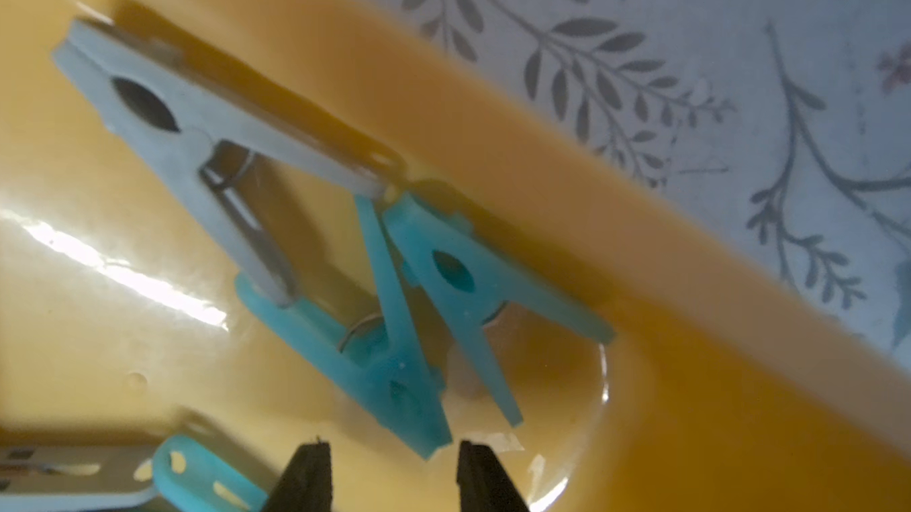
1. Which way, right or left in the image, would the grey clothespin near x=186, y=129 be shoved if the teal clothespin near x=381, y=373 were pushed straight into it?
left
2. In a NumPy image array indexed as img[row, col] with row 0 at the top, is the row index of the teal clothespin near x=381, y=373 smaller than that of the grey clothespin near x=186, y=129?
no
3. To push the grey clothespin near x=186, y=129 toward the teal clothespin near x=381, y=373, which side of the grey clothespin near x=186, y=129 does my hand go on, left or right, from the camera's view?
left
